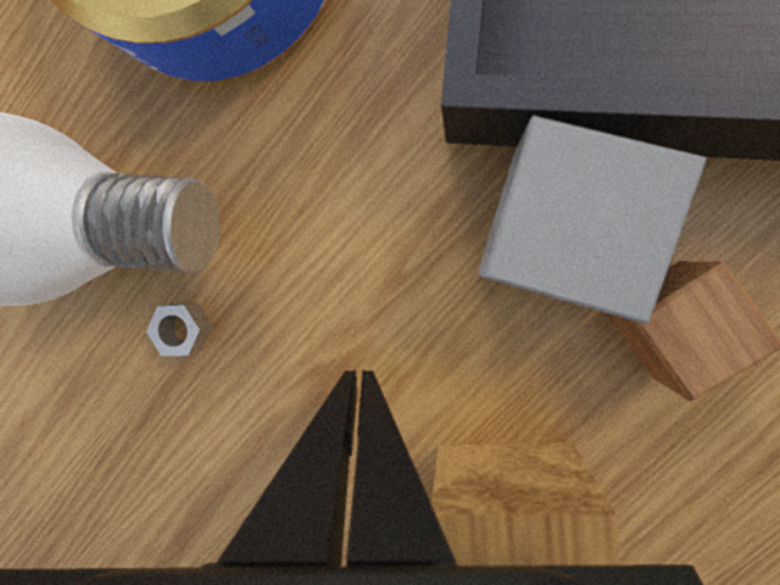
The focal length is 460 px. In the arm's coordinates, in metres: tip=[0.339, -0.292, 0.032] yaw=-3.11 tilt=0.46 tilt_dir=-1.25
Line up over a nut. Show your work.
Nut: pixel (168, 334)
Spot straight below the gripper: (370, 368)
Error right in the image ≈ -0.067 m
Error up in the image ≈ 0.011 m
Image right, in the arm's axes = (cos(yaw), sin(yaw)) = (cos(-3.11), sin(-3.11)) = (-1.000, -0.032)
Image up, in the arm's axes = (-sin(yaw), cos(yaw)) = (0.032, -1.000)
Move = error right * image right + error up * image up = -0.067 * (-1.000, -0.032) + 0.011 * (0.032, -1.000) = (0.067, -0.009) m
New position = tip + move = (0.339, -0.292) + (0.067, -0.009) = (0.406, -0.301) m
Distance to move = sqrt(0.067^2 + (-0.009)^2) = 0.068 m
Lined up already (within 0.02 m)? 0.068 >= 0.02, so no
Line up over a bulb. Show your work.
Bulb: pixel (89, 217)
Spot straight below the gripper: (370, 368)
Error right in the image ≈ -0.063 m
Error up in the image ≈ 0.046 m
Image right, in the arm's axes = (cos(yaw), sin(yaw)) = (cos(-3.11), sin(-3.11)) = (-1.000, -0.032)
Image up, in the arm's axes = (-sin(yaw), cos(yaw)) = (0.032, -1.000)
Move = error right * image right + error up * image up = -0.063 * (-1.000, -0.032) + 0.046 * (0.032, -1.000) = (0.064, -0.044) m
New position = tip + move = (0.339, -0.292) + (0.064, -0.044) = (0.403, -0.336) m
Distance to move = sqrt(0.064^2 + (-0.044)^2) = 0.078 m
Lined up already (within 0.02 m)? 0.078 >= 0.02, so no
